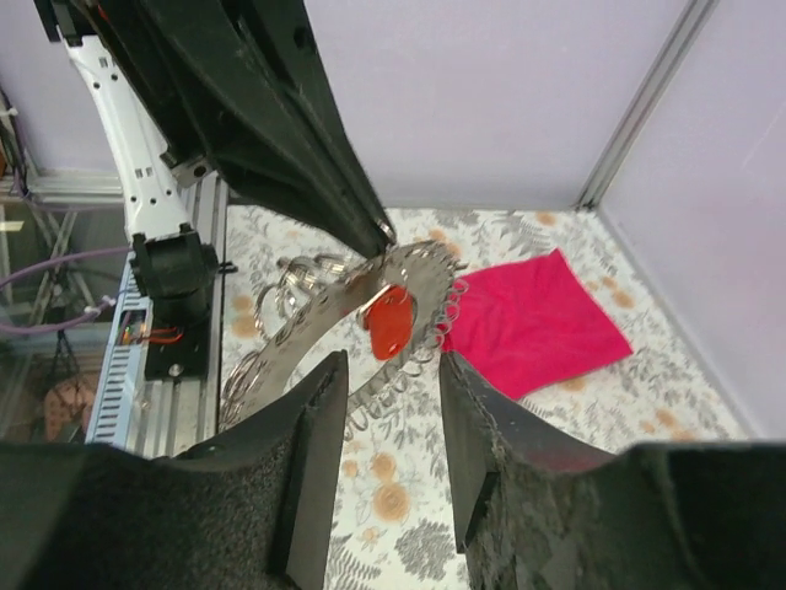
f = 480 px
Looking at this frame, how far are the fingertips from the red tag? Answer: Approx. 2.1 inches
